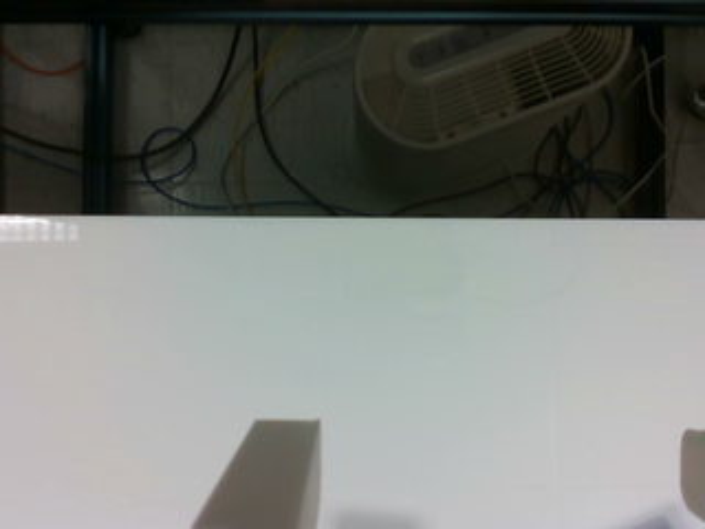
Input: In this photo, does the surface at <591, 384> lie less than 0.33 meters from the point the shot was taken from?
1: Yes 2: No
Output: 2
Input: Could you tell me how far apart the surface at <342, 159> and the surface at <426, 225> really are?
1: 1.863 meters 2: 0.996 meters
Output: 2
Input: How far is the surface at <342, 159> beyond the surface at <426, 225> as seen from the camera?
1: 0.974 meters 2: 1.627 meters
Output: 1
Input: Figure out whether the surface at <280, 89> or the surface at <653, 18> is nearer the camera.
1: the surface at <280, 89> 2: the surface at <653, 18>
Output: 2
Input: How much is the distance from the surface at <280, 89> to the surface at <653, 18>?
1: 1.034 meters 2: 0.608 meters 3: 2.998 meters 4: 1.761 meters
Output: 1
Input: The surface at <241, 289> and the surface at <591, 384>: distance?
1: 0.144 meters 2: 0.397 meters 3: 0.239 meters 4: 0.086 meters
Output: 3
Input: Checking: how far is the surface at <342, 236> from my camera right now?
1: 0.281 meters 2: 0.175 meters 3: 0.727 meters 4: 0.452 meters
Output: 4
